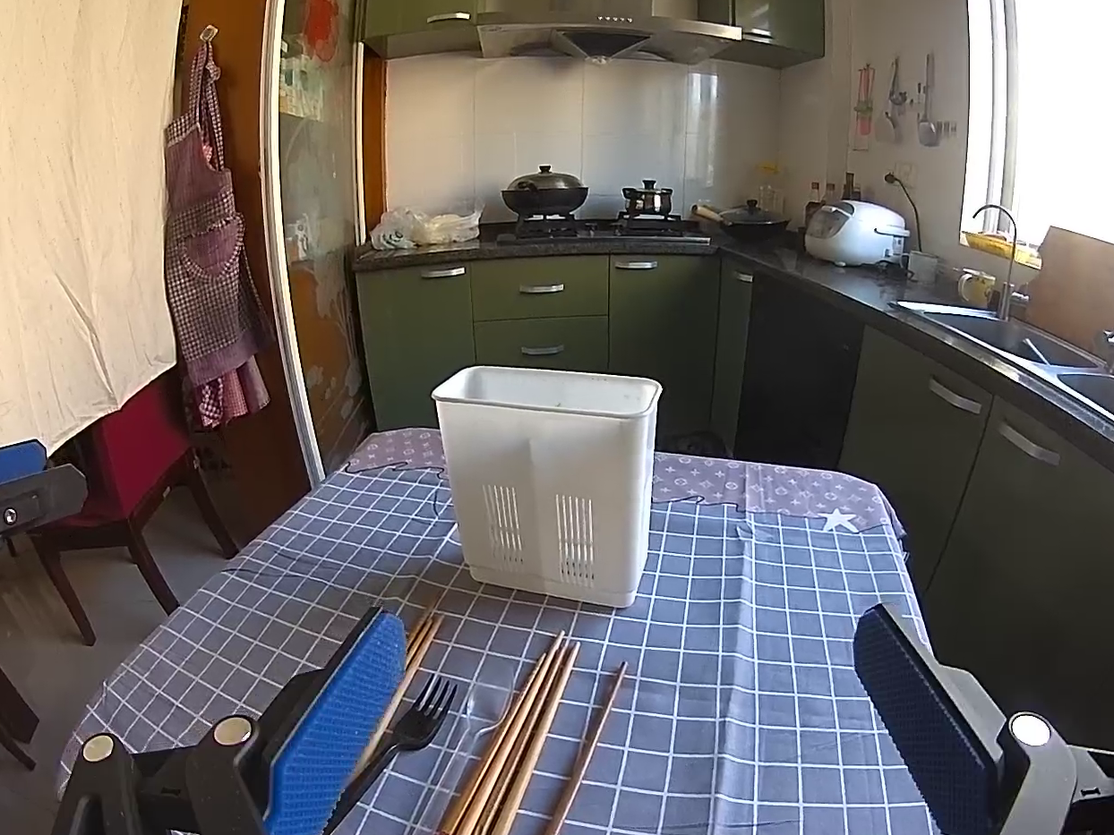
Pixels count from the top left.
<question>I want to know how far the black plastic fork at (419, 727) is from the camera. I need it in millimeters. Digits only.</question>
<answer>293</answer>
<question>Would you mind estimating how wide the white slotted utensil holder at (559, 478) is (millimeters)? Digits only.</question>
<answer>141</answer>
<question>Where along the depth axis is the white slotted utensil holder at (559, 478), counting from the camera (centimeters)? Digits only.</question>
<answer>34.8</answer>
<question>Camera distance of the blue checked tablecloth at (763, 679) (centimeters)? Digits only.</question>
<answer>33.7</answer>
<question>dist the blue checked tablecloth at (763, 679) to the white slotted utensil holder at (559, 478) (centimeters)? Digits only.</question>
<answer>18.8</answer>
